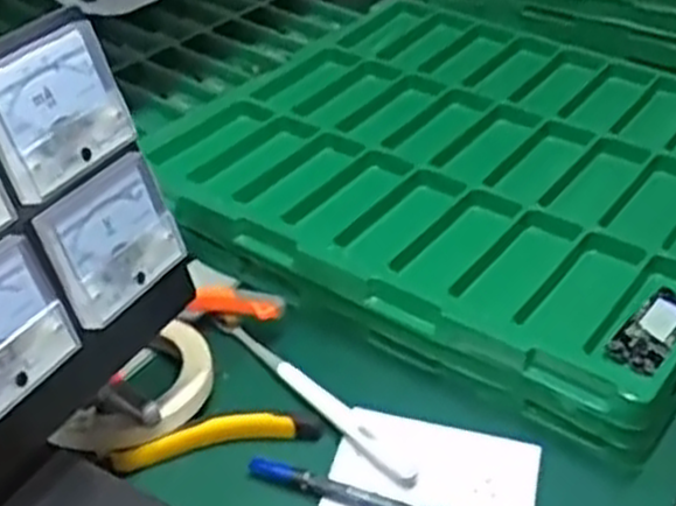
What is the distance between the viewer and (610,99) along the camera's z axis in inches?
31.93

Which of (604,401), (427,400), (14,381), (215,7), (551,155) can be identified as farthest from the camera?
(215,7)

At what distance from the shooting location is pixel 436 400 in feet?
1.817

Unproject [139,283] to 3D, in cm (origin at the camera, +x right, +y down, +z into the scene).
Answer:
(-9.2, 1.4, 41.7)

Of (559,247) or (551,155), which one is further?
(551,155)

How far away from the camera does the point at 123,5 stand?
3.235 feet

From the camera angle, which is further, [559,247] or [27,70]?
[559,247]

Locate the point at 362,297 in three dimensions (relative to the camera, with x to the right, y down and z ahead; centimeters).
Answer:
(1.5, 2.7, 54.9)

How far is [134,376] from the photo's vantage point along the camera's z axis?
22.30 inches

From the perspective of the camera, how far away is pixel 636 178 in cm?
68.6

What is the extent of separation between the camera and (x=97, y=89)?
0.400 m

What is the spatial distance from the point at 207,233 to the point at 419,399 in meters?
0.182

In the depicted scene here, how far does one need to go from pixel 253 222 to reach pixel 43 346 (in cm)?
22.6

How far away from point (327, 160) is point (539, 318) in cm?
19.7

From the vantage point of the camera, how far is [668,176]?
0.672 m

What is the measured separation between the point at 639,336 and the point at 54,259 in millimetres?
322

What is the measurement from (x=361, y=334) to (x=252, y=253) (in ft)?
0.292

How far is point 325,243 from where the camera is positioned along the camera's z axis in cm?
57.0

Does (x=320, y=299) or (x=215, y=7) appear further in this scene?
(x=215, y=7)

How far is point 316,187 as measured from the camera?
691 millimetres

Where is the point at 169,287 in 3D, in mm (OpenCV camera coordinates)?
(-85, 17, 458)

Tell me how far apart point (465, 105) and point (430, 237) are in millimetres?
154

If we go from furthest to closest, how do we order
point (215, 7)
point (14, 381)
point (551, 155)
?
point (215, 7) > point (551, 155) > point (14, 381)
